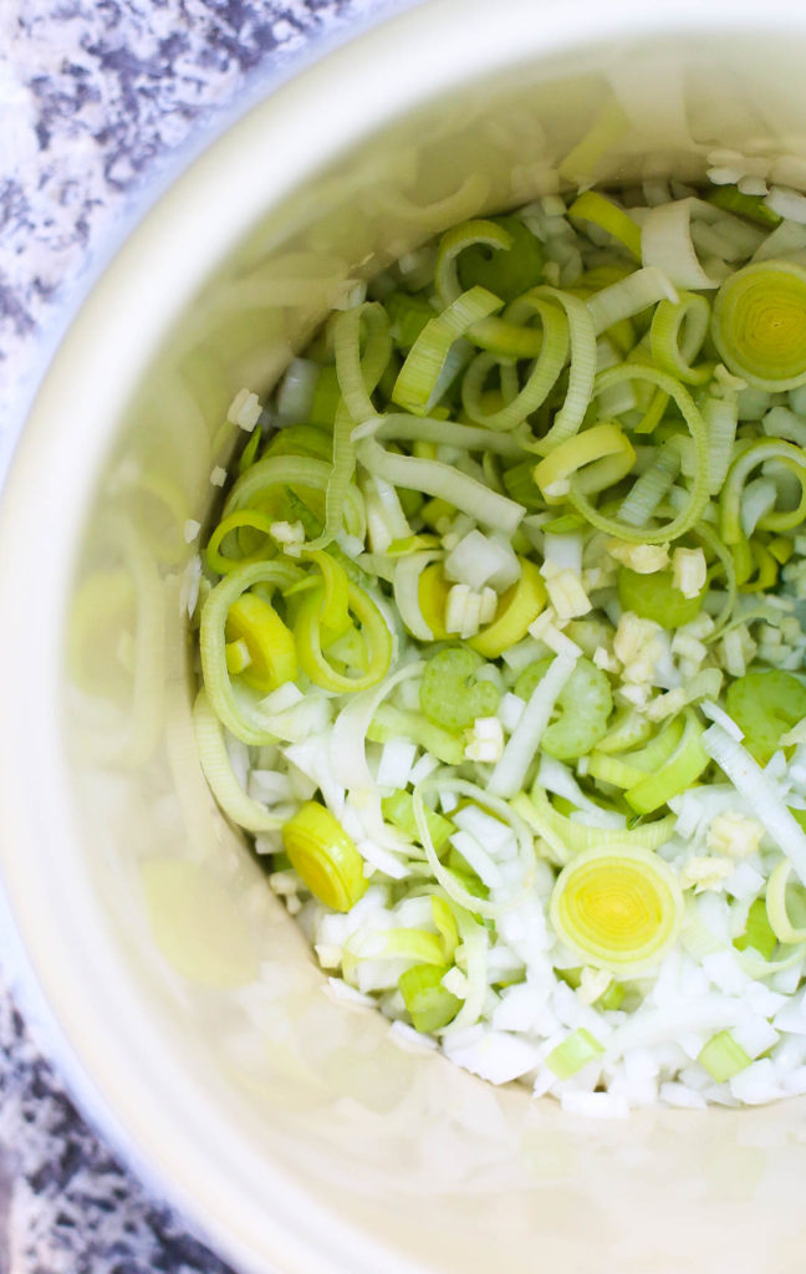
Whats the length of the shredded leek strip @ (353, 399)
(in m) 0.050 m.
The leek @ (618, 908) — how wide is it in reality (m)? 0.028 m.
For a two-finger grasp, how wide is the shredded leek strip @ (353, 399) (m)? 0.006 m.
Estimate depth: the leek @ (618, 908). (in m) 0.396 m.
Range to the shredded leek strip @ (353, 399) (m)? 0.370 m.
